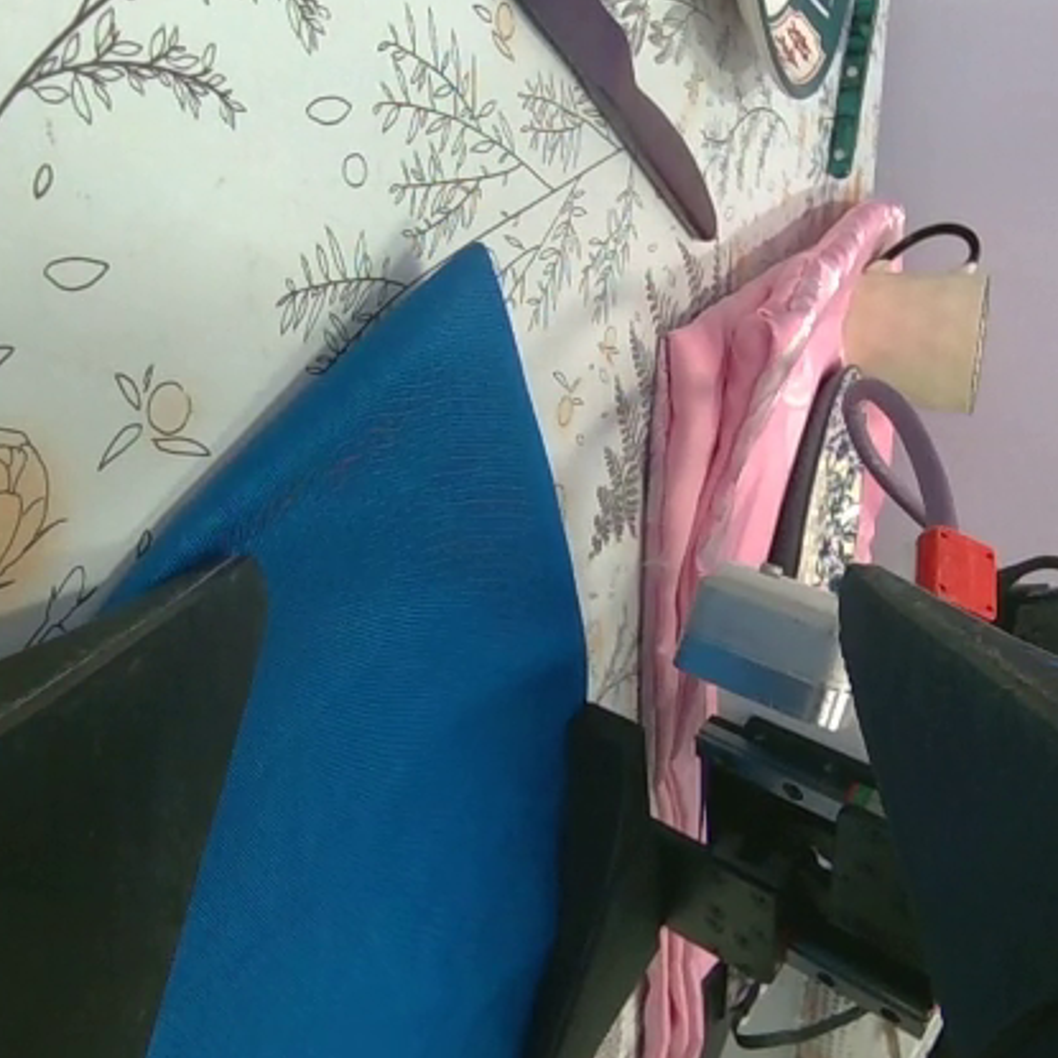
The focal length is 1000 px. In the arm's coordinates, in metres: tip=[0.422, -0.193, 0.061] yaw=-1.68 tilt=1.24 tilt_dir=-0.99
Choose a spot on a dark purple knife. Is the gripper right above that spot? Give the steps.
Dark purple knife: pixel (582, 26)
Going straight down, the gripper lands at: (319, 547)
Error right in the image ≈ 0.101 m
Error up in the image ≈ 0.098 m
Image right, in the arm's axes = (cos(yaw), sin(yaw)) = (cos(-1.68), sin(-1.68)) = (-0.109, -0.994)
Image up, in the arm's axes = (-sin(yaw), cos(yaw)) = (0.994, -0.109)
Move = error right * image right + error up * image up = 0.101 * (-0.109, -0.994) + 0.098 * (0.994, -0.109) = (0.086, -0.111) m
Goal = tip + move = (0.422, -0.193) + (0.086, -0.111) = (0.508, -0.304) m
Length of the move = sqrt(0.086^2 + (-0.111)^2) = 0.140 m
Lined up (within 0.02 m)? 0.140 >= 0.02, so no
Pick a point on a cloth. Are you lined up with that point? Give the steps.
Cloth: pixel (740, 370)
Going straight down, the gripper lands at: (319, 547)
Error right in the image ≈ 0.197 m
Error up in the image ≈ 0.007 m
Image right, in the arm's axes = (cos(yaw), sin(yaw)) = (cos(-1.68), sin(-1.68)) = (-0.109, -0.994)
Image up, in the arm's axes = (-sin(yaw), cos(yaw)) = (0.994, -0.109)
Move = error right * image right + error up * image up = 0.197 * (-0.109, -0.994) + 0.007 * (0.994, -0.109) = (-0.015, -0.197) m
Goal = tip + move = (0.422, -0.193) + (-0.015, -0.197) = (0.407, -0.390) m
Length of the move = sqrt((-0.015)^2 + (-0.197)^2) = 0.198 m
Lined up (within 0.02 m)? 0.198 >= 0.02, so no
